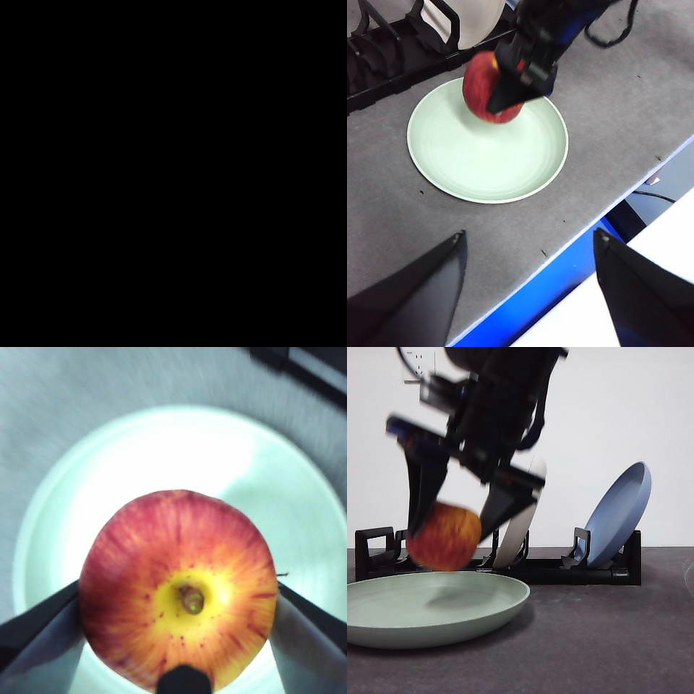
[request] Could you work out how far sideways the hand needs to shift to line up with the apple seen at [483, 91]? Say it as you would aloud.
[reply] Left by five centimetres
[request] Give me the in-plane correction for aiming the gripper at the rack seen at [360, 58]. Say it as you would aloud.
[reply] Left by twenty centimetres, up by six centimetres
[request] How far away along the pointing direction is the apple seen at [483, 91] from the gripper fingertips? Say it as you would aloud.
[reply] Twenty-six centimetres
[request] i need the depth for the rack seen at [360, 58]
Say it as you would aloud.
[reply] Thirty-nine centimetres
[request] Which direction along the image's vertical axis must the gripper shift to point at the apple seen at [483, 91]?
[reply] Up
